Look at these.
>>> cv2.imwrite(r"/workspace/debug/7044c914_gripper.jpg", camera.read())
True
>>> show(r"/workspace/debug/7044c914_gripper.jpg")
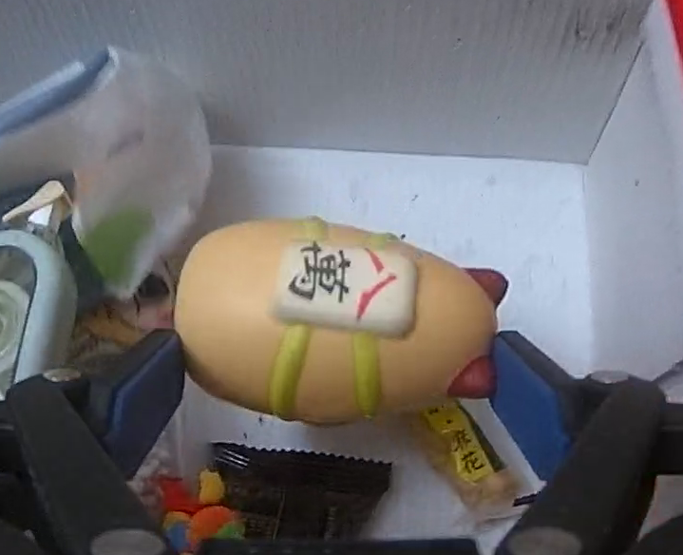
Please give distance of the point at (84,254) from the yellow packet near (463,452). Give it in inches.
4.8
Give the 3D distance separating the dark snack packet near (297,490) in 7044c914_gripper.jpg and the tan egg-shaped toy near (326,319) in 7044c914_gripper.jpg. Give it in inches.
3.4
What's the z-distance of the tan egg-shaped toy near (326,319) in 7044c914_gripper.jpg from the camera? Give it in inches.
5.2
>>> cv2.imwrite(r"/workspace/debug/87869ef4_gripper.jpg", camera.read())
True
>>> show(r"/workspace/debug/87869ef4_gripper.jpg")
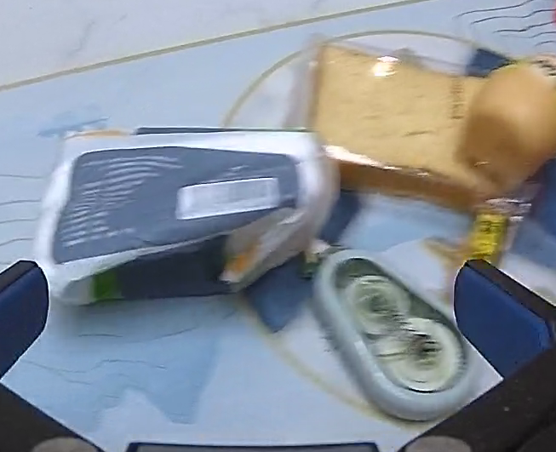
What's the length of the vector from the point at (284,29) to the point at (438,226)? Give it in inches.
6.1
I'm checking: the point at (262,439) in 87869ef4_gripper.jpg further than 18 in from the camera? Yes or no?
No
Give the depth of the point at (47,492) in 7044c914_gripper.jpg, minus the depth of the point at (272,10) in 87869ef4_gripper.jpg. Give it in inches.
-12.3
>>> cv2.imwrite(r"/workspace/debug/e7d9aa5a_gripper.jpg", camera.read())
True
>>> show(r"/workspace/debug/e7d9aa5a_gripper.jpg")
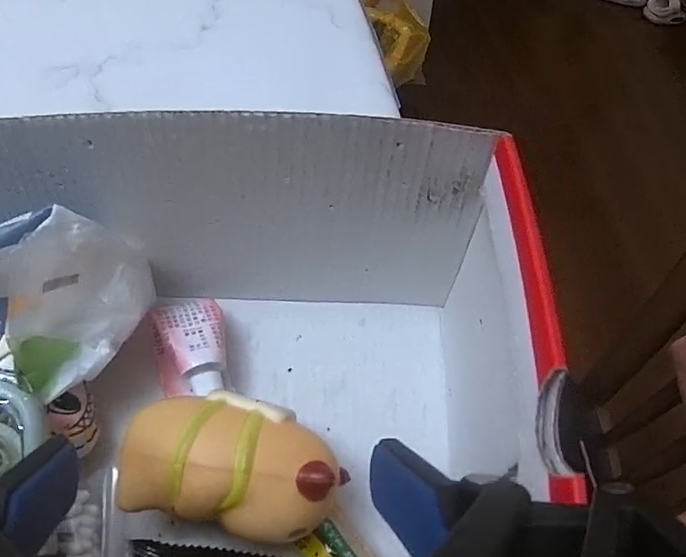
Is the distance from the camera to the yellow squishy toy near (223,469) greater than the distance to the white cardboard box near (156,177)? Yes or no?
No
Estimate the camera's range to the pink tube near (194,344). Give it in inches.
9.3
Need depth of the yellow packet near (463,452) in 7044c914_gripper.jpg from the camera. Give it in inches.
8.1
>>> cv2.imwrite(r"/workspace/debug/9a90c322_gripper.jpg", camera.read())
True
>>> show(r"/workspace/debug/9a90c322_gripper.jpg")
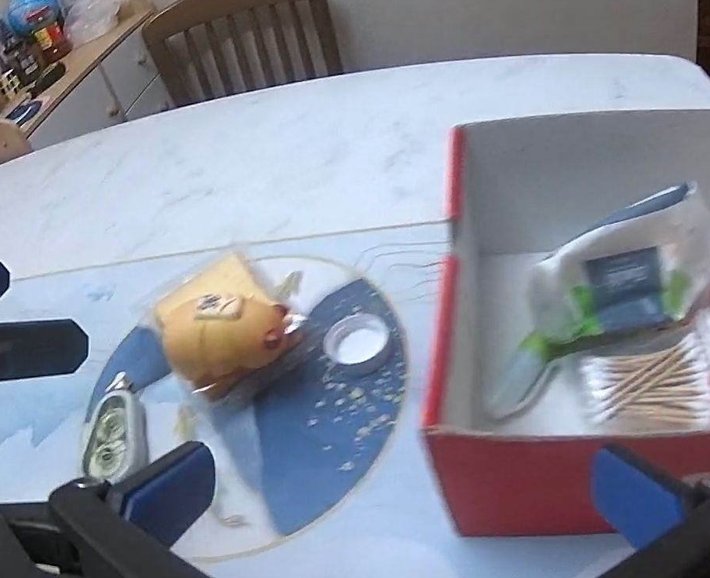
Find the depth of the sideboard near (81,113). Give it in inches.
40.1
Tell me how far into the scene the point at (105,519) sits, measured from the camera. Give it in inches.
3.0
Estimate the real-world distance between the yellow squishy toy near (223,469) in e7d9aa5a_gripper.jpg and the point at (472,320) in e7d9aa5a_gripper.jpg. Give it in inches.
4.3
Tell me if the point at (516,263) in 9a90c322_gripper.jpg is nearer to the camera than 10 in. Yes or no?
No
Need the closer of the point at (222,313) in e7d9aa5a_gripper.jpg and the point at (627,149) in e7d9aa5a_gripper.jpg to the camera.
point at (222,313) in e7d9aa5a_gripper.jpg
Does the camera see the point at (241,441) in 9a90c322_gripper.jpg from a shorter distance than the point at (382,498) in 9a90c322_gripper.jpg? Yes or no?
No
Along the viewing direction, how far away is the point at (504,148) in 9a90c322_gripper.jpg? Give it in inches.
13.5
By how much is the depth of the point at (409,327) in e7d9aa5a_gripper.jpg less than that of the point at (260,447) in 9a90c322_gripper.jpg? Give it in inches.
2.6
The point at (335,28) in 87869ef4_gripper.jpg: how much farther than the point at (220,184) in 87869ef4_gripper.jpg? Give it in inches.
6.0
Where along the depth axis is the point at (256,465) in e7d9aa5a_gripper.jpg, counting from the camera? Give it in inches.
7.4
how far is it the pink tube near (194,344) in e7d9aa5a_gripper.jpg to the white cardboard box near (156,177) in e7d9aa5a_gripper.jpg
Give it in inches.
2.6
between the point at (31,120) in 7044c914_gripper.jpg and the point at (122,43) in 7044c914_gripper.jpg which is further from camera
point at (122,43) in 7044c914_gripper.jpg
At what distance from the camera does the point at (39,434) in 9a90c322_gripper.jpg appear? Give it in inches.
15.9
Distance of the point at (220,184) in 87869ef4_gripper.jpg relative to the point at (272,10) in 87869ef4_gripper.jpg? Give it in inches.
7.7
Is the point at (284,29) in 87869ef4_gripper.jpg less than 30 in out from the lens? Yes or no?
Yes
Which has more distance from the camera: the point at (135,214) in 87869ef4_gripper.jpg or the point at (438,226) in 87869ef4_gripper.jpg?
point at (438,226) in 87869ef4_gripper.jpg
